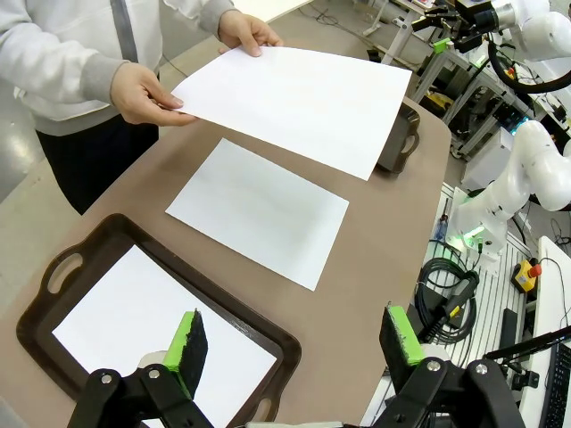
If the dark brown rectangular handled tray at [118, 234] were slid straight up to the top edge of the photo, would it still be in the right half? No.
Which direction, left or right, would you tug the dark brown rectangular handled tray at [118, 234] to get it farther from the middle of the image? Left.
